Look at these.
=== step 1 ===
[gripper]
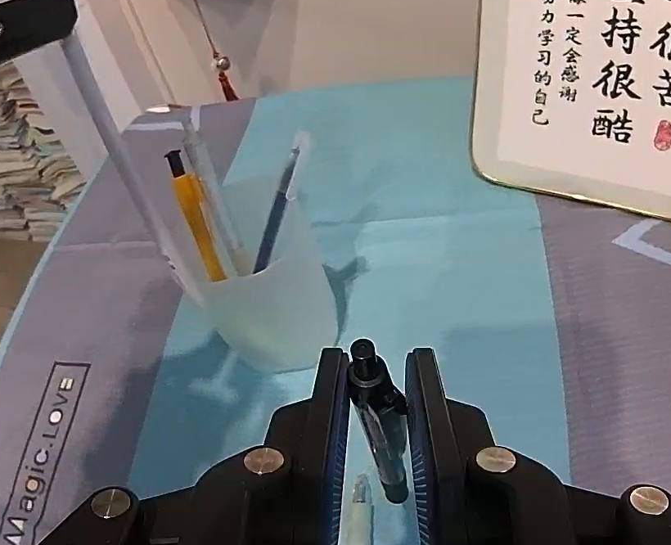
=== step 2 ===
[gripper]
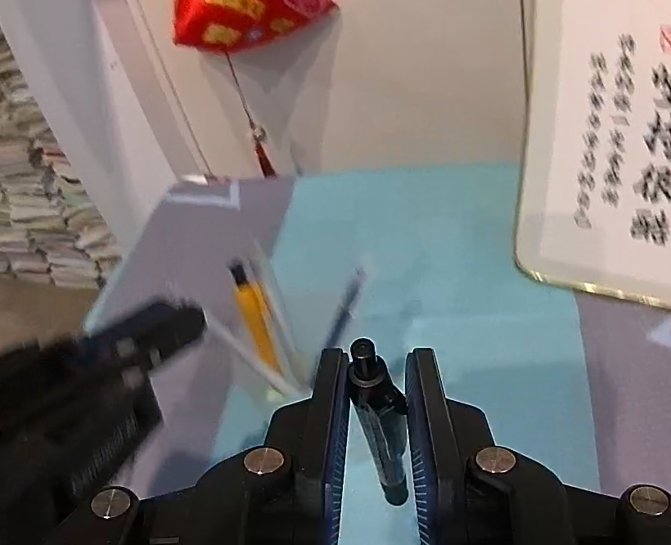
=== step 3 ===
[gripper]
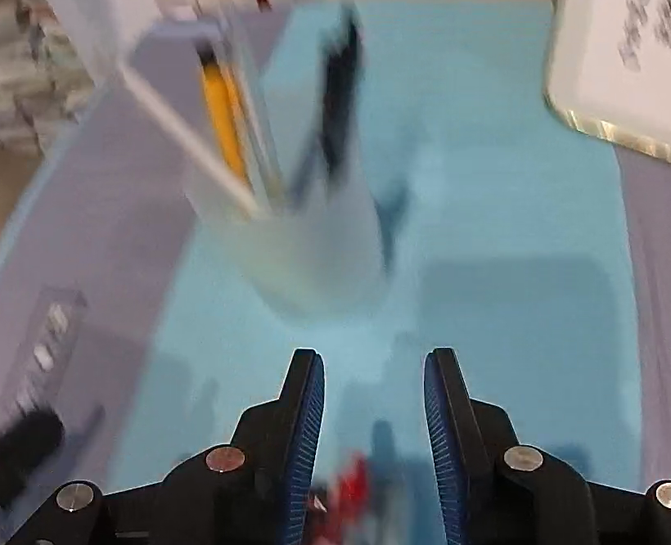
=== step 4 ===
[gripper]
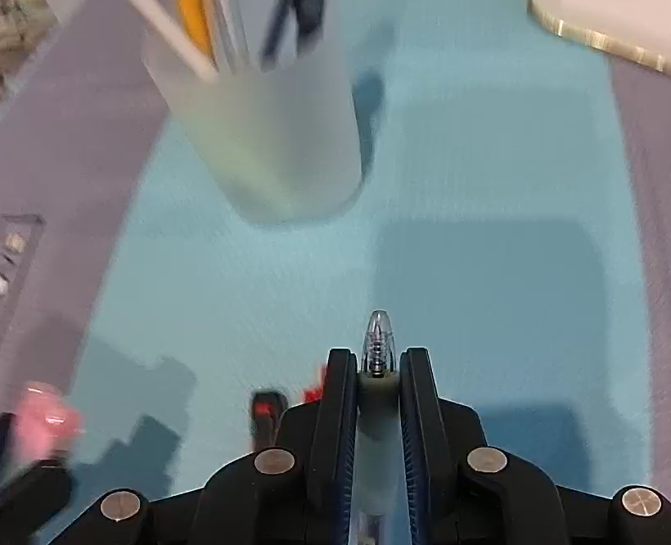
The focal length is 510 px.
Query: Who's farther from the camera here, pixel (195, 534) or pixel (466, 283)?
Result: Pixel (466, 283)
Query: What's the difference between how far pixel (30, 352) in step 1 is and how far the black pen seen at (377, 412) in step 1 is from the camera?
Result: 23.4 centimetres
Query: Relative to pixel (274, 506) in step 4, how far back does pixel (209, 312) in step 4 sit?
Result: 14.0 centimetres
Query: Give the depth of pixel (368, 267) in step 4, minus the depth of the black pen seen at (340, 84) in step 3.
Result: 3.4 centimetres
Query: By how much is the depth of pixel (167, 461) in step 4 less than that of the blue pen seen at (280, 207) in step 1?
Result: 6.4 centimetres
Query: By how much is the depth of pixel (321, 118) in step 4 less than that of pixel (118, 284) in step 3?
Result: 11.5 centimetres
